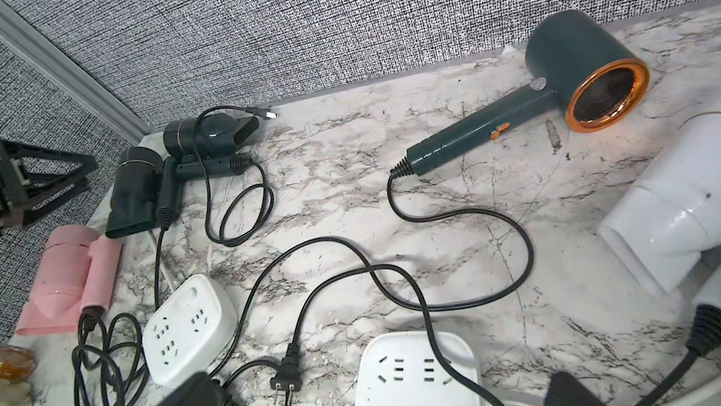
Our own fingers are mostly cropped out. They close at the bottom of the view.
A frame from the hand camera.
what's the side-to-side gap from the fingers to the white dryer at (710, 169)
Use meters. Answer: Approximately 0.228 m right.
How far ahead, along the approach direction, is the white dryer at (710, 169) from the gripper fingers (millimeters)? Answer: About 163 mm, forward only.
